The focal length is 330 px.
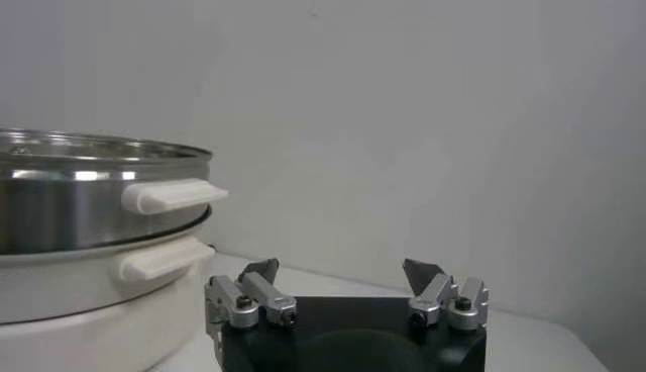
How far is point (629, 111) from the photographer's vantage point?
478 millimetres

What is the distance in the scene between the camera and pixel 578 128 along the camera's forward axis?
0.495 m

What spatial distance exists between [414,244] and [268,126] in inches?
13.44

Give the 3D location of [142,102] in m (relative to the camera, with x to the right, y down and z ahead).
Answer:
(-0.383, -0.176, 0.683)

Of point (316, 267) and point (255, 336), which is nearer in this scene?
point (255, 336)

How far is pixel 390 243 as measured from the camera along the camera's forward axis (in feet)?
1.940

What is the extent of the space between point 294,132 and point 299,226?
17.7 centimetres

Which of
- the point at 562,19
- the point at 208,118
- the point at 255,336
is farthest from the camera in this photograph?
the point at 208,118

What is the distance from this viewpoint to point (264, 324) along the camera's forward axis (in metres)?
0.144

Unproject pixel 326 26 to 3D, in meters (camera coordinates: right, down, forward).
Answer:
(0.000, -0.281, 0.578)

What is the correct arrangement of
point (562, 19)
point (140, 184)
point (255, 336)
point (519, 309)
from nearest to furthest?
point (255, 336) < point (140, 184) < point (562, 19) < point (519, 309)

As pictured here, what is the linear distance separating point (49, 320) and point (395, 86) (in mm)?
527

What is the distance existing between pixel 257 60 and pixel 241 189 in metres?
0.247

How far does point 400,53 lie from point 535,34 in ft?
0.662

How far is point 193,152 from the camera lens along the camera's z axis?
442 mm

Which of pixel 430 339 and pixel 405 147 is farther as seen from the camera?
pixel 405 147

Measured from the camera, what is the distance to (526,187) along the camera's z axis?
20.62 inches

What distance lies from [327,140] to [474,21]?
0.302 meters

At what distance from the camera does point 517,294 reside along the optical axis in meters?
0.547

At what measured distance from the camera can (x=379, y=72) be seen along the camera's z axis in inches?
22.21

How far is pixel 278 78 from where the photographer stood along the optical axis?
0.609m

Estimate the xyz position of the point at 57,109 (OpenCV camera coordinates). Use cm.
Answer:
(-60.8, -17.5, 73.8)

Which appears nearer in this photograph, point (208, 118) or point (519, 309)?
point (519, 309)
